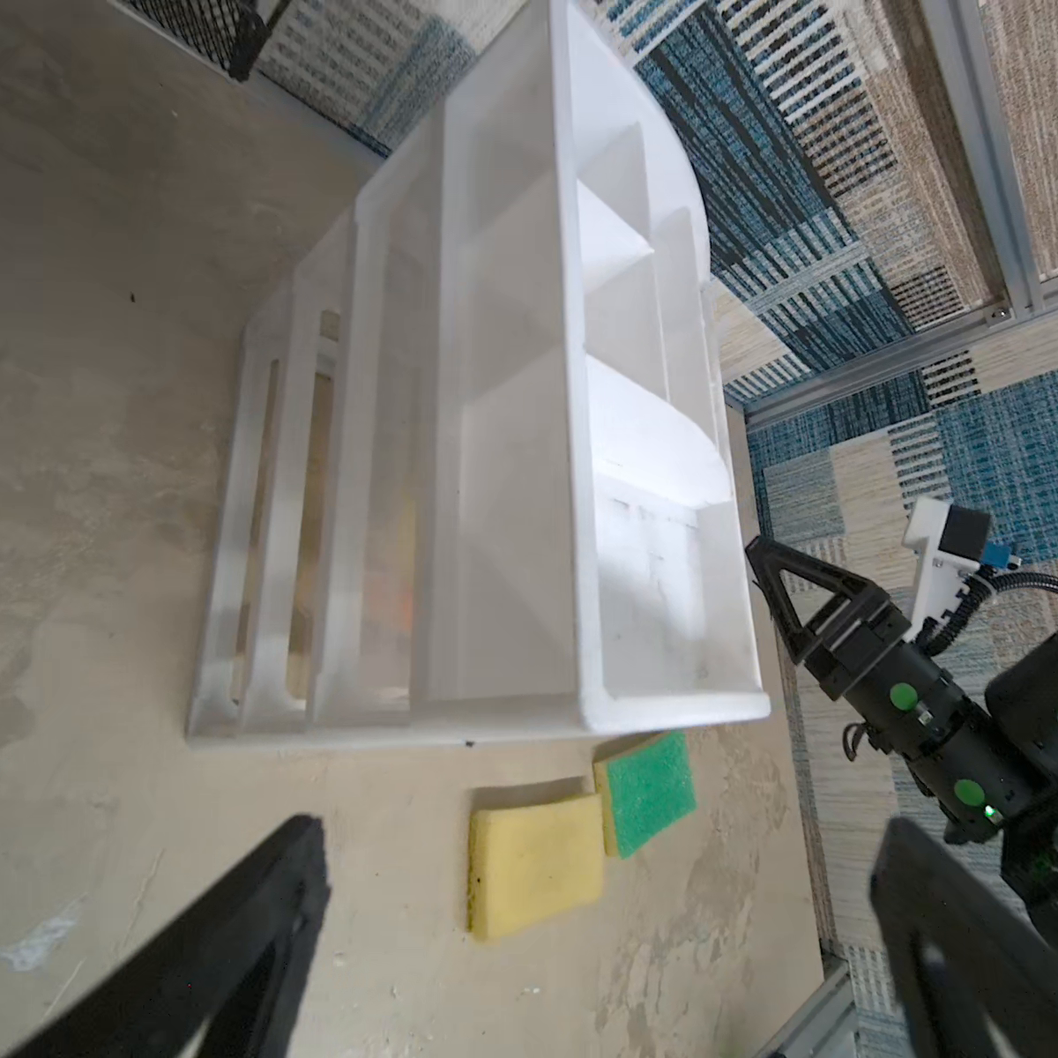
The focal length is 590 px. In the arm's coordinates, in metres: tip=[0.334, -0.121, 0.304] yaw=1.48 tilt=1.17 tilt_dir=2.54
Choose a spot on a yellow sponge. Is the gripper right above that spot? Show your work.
Yellow sponge: pixel (539, 861)
Spot straight below the gripper: (126, 836)
Gap right in the image ≈ 0.237 m
Gap up in the image ≈ -0.018 m
Image right, in the arm's axes = (cos(yaw), sin(yaw)) = (cos(1.48), sin(1.48)) = (0.091, 0.996)
Image up, in the arm's axes = (-sin(yaw), cos(yaw)) = (-0.996, 0.091)
Move = gap right × image right + gap up × image up = 0.237 × (0.091, 0.996) + (-0.018) × (-0.996, 0.091) = (0.039, 0.234) m
New position = tip + move = (0.334, -0.121) + (0.039, 0.234) = (0.373, 0.113) m
Distance to move = √(0.039² + 0.234²) = 0.237 m
Lined up (within 0.02 m)? 0.237 ≥ 0.02, so no
